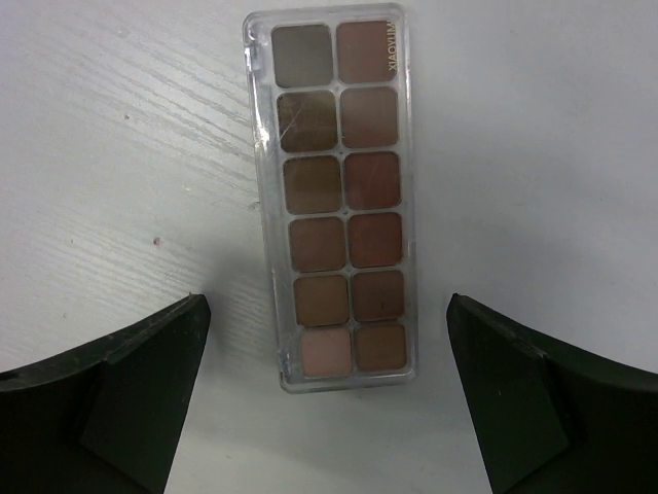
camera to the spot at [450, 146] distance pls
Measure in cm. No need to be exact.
14
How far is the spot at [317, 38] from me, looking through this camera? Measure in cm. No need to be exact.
13
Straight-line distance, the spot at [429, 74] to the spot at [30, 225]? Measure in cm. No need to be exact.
15
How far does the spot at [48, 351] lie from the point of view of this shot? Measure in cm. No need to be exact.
15
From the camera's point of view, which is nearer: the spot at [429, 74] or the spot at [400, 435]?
spot at [429, 74]
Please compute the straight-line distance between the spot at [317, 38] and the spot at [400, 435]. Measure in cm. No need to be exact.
15
